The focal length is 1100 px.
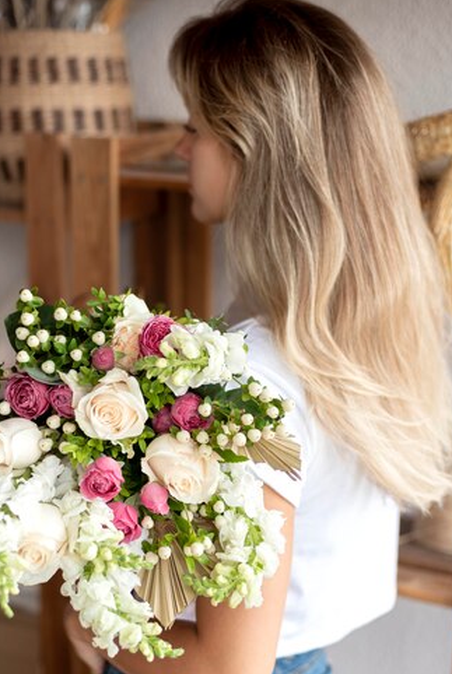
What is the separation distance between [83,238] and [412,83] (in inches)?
22.4

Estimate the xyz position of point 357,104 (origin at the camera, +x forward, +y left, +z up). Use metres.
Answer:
(1.22, -0.14, 0.25)

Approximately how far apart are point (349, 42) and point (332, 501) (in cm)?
51

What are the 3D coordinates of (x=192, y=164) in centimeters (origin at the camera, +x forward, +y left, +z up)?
(132, 4, 21)

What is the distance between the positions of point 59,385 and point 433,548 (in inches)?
35.8

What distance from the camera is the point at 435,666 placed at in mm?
2017

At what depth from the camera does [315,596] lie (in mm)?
1273

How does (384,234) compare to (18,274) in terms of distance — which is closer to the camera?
(384,234)

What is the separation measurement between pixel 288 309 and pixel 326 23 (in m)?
0.34

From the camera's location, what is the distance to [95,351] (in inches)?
38.0

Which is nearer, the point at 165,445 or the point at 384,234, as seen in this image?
the point at 165,445

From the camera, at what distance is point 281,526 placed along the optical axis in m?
1.02

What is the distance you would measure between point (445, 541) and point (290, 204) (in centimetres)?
72

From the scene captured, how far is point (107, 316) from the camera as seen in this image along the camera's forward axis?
0.98 meters

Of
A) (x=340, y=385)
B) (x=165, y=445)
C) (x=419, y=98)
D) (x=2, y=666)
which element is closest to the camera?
(x=165, y=445)

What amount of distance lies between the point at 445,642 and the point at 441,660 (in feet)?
0.13

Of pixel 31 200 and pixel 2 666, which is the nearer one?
pixel 31 200

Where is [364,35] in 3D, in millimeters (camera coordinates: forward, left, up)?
(1746, -216, 471)

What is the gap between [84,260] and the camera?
1.79 m

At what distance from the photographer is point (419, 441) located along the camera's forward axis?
1280mm

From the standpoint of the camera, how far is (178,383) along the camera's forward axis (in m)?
0.92

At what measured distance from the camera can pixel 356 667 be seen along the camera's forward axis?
2.12m

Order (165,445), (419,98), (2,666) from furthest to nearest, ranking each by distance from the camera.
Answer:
(2,666), (419,98), (165,445)
